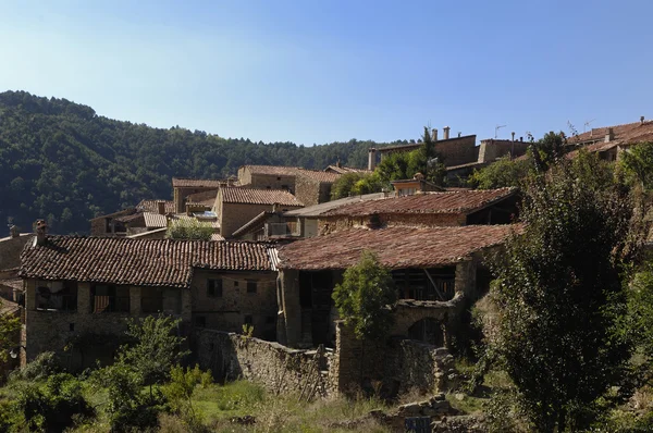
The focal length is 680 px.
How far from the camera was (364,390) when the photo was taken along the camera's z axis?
18.0 metres

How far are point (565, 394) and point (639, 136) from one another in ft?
100

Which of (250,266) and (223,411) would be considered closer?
(223,411)

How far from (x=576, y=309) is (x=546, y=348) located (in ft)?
2.63

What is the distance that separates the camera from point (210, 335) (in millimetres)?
26000

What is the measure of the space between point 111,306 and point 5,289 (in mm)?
14941

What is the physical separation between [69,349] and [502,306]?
2052 cm

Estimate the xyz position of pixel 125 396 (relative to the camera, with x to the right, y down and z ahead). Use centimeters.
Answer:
(-508, 456, 1719)

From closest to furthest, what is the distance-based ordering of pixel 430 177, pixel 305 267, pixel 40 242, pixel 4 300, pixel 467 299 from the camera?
pixel 467 299 → pixel 305 267 → pixel 40 242 → pixel 4 300 → pixel 430 177

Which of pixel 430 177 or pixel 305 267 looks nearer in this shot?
pixel 305 267

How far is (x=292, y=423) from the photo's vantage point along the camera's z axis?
595 inches

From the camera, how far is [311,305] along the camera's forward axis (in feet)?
87.4

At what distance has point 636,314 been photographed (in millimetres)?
10438

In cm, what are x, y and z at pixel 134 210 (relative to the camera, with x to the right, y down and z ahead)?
(-1805, -56, 6381)

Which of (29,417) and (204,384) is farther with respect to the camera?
(204,384)

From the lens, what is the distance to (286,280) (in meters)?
26.3

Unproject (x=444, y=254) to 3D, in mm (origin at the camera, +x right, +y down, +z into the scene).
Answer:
(3595, 1143, 20672)

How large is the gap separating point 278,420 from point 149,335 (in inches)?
344

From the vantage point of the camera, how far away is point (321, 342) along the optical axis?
25.9m

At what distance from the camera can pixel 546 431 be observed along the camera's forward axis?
36.8ft

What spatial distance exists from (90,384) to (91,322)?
715 cm

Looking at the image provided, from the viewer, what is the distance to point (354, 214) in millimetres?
31688

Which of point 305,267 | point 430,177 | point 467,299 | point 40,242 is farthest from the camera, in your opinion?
point 430,177
